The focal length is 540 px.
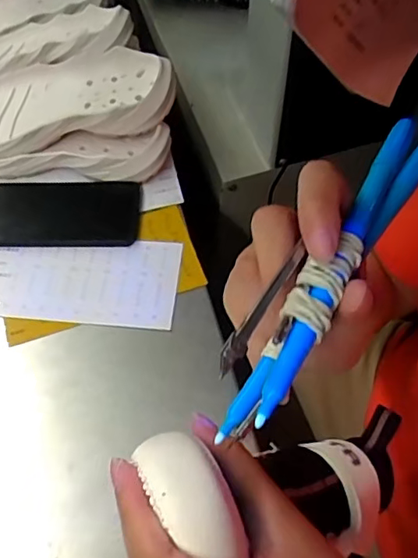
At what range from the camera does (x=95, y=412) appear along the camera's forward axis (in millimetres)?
455

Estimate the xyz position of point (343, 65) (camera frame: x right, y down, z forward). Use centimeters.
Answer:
(11.8, -19.0, 48.4)

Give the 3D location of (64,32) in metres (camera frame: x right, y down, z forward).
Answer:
(-0.168, -0.285, 0.613)

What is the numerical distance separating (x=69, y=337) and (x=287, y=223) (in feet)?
1.067

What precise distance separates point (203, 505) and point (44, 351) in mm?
316

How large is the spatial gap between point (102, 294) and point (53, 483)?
0.561ft

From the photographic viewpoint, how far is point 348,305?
201 mm

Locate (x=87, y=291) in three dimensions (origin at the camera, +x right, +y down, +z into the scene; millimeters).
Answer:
(-116, 12, 510)

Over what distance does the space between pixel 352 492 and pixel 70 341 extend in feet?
0.924

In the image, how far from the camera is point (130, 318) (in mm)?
496

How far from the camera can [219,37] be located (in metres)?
0.776

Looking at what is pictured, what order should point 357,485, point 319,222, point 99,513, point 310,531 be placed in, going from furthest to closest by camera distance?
point 99,513 → point 357,485 → point 310,531 → point 319,222

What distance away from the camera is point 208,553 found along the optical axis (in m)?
0.196

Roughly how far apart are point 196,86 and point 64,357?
0.429 metres

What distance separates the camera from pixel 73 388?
1.526 ft

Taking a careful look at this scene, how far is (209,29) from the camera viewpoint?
781 millimetres

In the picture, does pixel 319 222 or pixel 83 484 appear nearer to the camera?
pixel 319 222

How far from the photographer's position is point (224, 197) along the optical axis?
2.203ft

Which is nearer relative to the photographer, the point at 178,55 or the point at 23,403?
the point at 23,403

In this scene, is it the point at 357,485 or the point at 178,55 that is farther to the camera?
the point at 178,55

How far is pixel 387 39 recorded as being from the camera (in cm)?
49.3

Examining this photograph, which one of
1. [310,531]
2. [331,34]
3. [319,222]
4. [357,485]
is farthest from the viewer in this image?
[331,34]

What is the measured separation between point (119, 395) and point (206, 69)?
0.480 m
